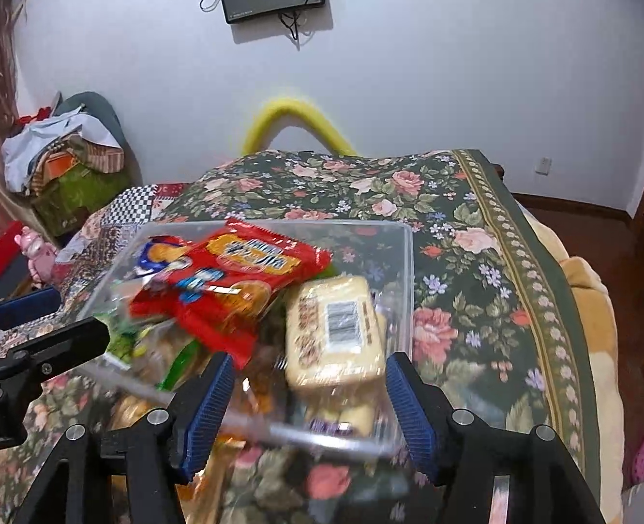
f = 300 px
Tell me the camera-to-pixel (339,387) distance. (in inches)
5.9 inches.

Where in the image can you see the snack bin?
(406,274)

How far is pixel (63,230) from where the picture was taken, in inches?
45.4 inches.

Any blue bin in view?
No.

